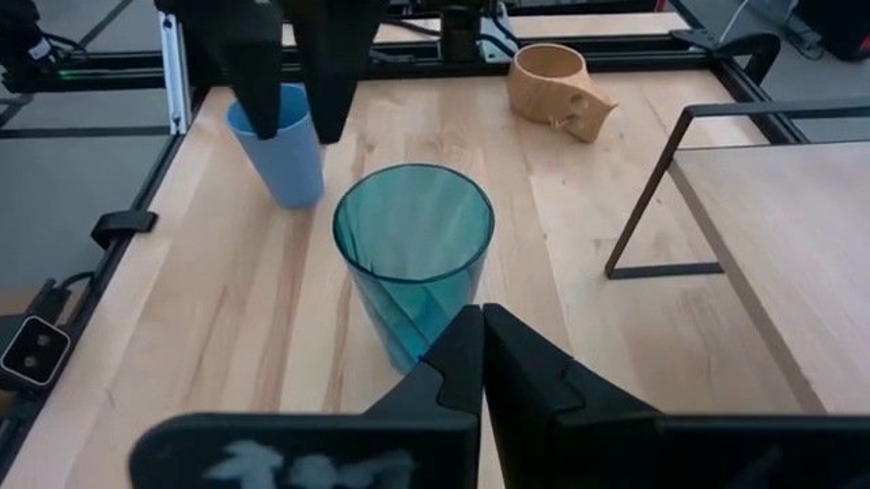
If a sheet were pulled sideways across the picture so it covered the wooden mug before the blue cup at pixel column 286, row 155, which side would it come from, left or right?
right
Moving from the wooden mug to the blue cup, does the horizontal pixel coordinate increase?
no
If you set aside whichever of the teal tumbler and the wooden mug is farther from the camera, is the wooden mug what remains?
no
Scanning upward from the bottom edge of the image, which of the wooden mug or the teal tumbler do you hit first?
the teal tumbler
